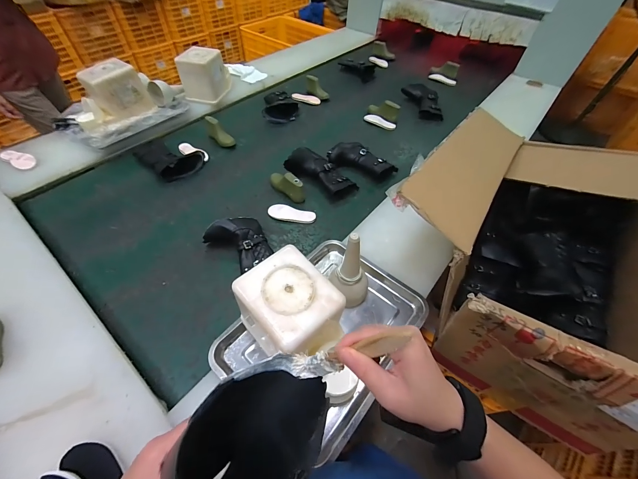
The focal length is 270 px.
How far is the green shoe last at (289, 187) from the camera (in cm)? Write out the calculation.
Opposite edges: (271, 174), (305, 198)
True size ≈ 13.2 cm
Apparent size = sqrt((305 - 271)^2 + (198 - 174)^2) = 42 px
Distance = focal length * true size / apparent size = 270 * 13.2 / 42 = 84.9 cm
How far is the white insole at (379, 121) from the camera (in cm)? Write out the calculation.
Opposite edges: (364, 115), (395, 128)
True size ≈ 14.4 cm
Apparent size = sqrt((395 - 364)^2 + (128 - 115)^2) = 34 px
Distance = focal length * true size / apparent size = 270 * 14.4 / 34 = 114.4 cm
